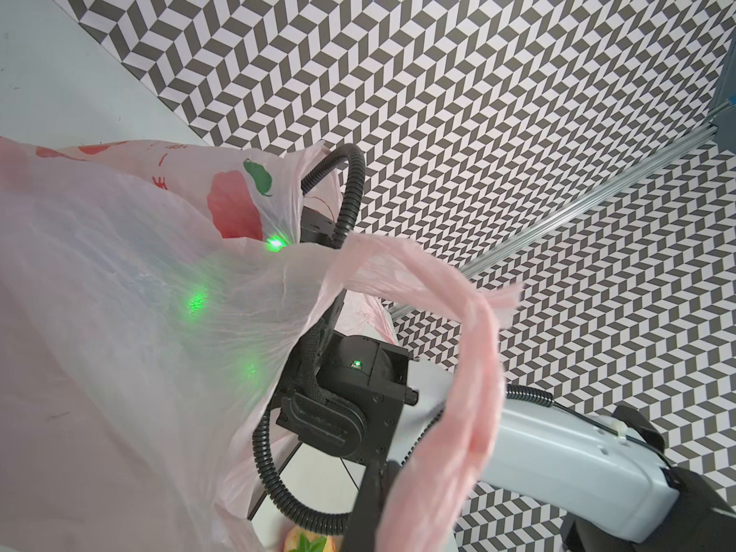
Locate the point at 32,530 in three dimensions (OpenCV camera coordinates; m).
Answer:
(-0.189, 0.133, 0.162)

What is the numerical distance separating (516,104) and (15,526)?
0.799m

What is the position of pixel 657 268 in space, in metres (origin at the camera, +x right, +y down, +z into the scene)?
(0.683, -0.017, 0.745)

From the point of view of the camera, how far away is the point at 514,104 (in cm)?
62.1

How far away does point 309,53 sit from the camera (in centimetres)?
48.5

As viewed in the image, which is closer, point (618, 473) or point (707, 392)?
point (618, 473)

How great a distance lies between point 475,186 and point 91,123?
700 mm

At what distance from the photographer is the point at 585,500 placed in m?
0.195

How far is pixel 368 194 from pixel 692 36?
65.8 centimetres

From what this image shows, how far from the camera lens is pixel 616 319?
746 mm

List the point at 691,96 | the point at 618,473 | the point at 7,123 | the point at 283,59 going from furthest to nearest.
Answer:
the point at 691,96
the point at 283,59
the point at 7,123
the point at 618,473

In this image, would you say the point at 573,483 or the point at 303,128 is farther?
the point at 303,128

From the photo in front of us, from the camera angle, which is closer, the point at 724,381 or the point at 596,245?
the point at 724,381

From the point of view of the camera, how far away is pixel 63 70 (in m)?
0.353

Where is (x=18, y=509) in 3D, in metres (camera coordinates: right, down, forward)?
(-0.195, 0.121, 0.161)

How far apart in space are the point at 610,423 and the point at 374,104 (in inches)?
21.08

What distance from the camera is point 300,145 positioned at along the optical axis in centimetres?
58.1

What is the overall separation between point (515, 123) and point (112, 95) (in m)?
0.681

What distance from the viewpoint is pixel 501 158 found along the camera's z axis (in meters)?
0.713

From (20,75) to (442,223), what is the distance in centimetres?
74.5

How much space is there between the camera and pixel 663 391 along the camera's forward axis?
0.645 m

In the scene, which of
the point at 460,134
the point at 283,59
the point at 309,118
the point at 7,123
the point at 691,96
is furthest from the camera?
the point at 691,96

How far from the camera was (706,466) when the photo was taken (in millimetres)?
566
